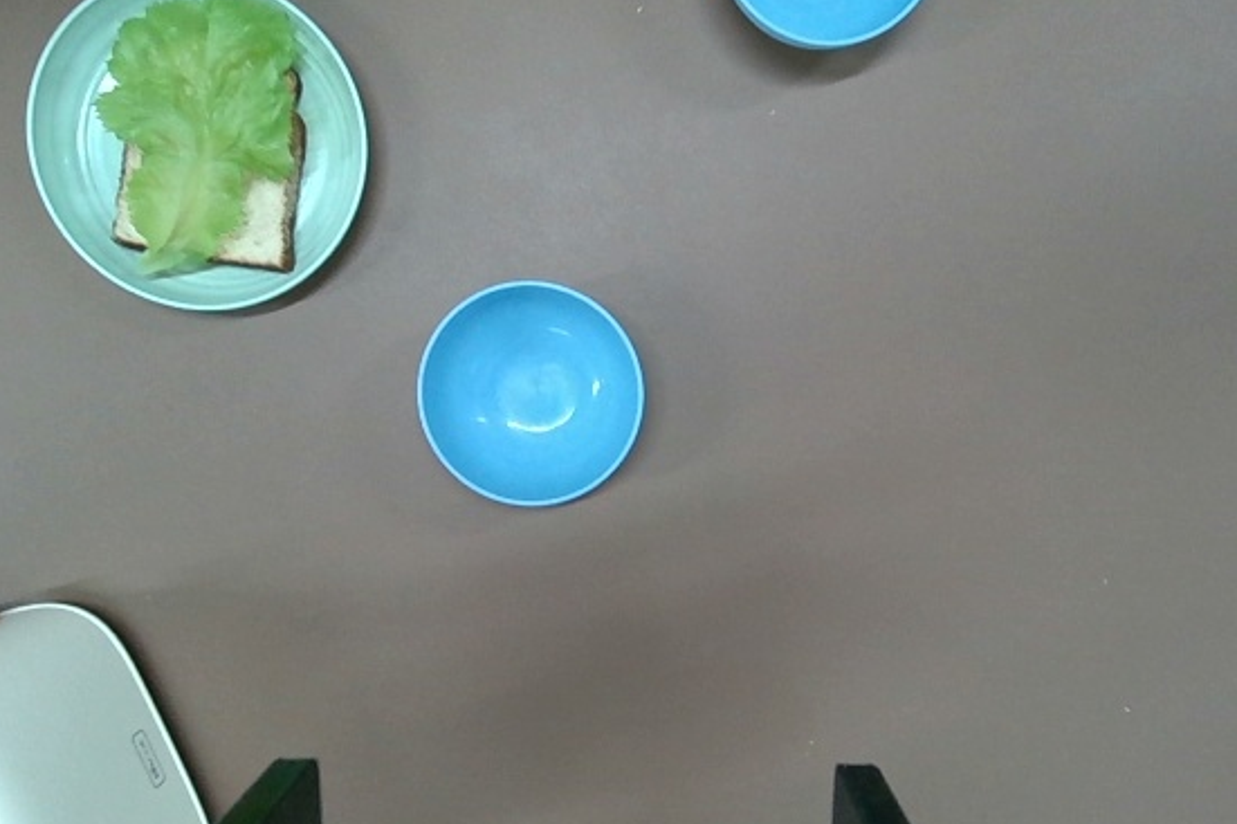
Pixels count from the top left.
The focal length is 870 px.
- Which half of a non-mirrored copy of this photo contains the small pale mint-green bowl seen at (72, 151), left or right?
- left
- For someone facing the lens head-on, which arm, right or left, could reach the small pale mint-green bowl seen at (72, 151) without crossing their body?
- right
